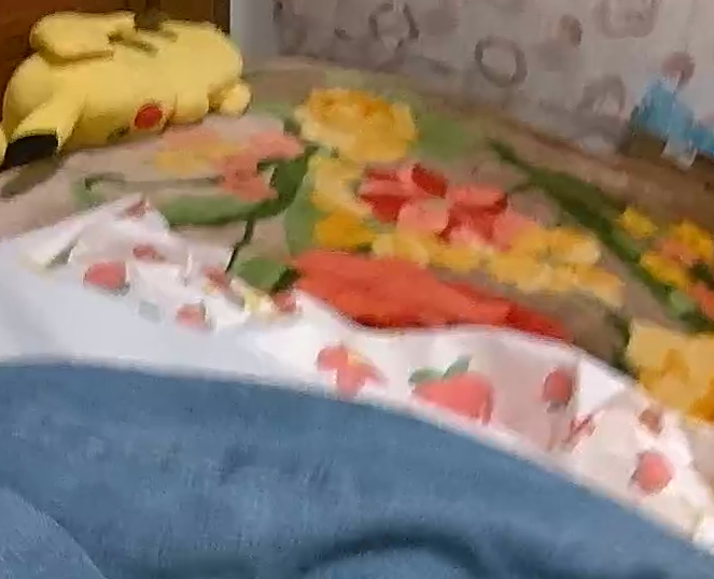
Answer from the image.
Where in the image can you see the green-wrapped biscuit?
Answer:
I can't see the green-wrapped biscuit here.
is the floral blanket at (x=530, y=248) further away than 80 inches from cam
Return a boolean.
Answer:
False
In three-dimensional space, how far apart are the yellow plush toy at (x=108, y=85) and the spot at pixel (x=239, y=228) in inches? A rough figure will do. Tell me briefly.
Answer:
Somewhere around 11 inches.
